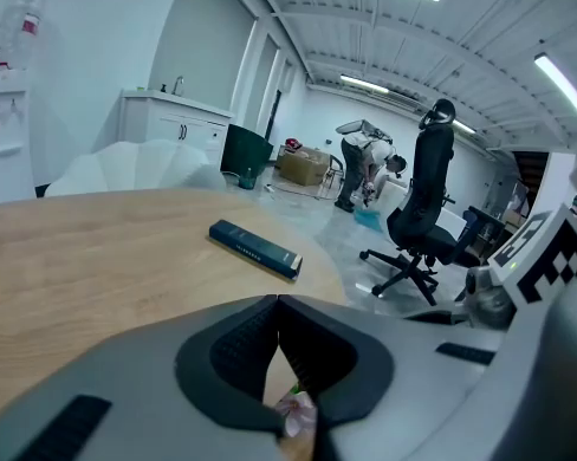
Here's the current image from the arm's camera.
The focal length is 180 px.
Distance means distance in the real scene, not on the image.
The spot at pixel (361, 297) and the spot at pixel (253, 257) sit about 95 centimetres from each other.
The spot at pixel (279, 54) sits 249 centimetres from the camera.
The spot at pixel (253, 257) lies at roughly 29 centimetres from the camera.
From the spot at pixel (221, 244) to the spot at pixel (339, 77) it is 511 centimetres.
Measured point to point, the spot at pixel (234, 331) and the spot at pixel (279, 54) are 417 centimetres apart.
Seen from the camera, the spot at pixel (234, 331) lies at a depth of 7 centimetres.
